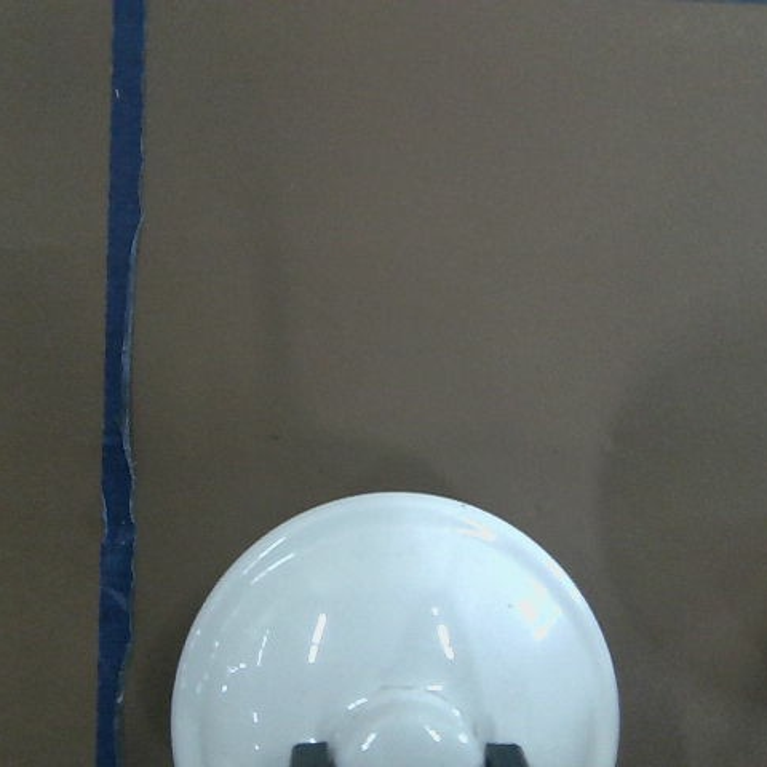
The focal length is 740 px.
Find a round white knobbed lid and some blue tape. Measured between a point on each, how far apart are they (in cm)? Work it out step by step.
Round white knobbed lid: at (392, 630), depth ~ 18.1 cm
Blue tape: at (119, 267), depth ~ 20.9 cm
Difference in the image plane ~ 12.0 cm
Depth difference = 20.9 - 18.1 = 2.8 cm
Straight-line distance = sqrt(difference in the image plane**2 + depth difference**2) = sqrt(12.0**2 + 2.8**2) = 12.3 cm
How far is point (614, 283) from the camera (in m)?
0.21
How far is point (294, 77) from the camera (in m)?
0.21
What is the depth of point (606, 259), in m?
0.21
